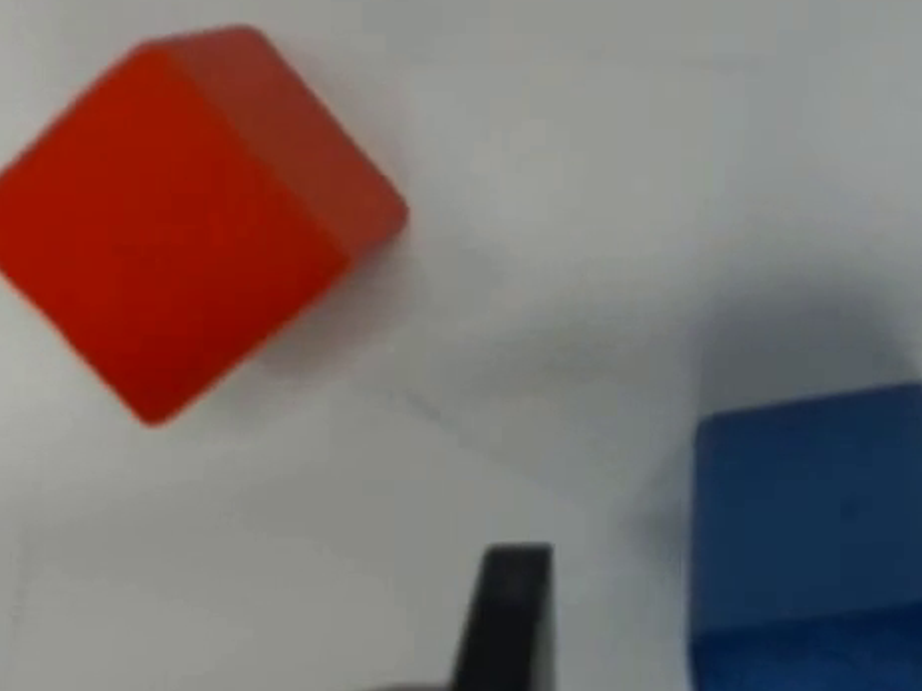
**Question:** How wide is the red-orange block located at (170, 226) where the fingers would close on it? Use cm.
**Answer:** Around 3.9 centimeters, I'd say.

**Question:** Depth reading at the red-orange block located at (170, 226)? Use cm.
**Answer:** Somewhere near 14.2 centimeters.

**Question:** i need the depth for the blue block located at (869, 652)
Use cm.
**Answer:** It's about 12.3 centimeters away.

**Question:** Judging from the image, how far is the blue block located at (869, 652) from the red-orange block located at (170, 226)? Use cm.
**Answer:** Roughly 7.8 centimeters in a straight line.

